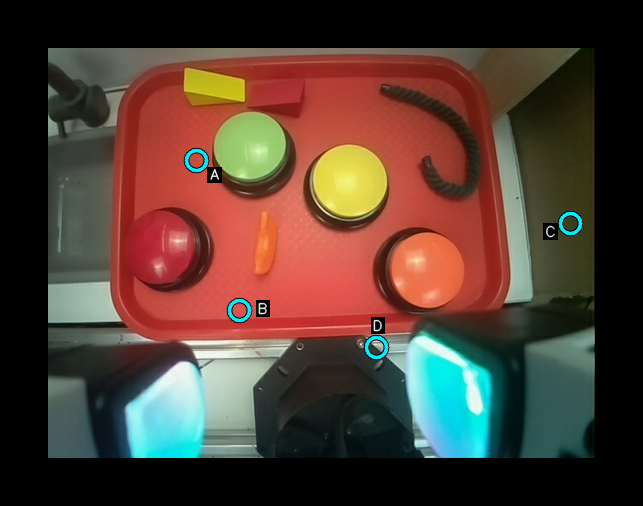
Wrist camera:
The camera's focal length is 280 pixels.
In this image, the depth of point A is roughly 11.9 inches.
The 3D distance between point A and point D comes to 11.0 inches.
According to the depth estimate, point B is 11.4 inches from the camera.
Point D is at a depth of 11.7 inches.
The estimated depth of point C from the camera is 10.7 inches.
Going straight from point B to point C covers 13.6 inches.
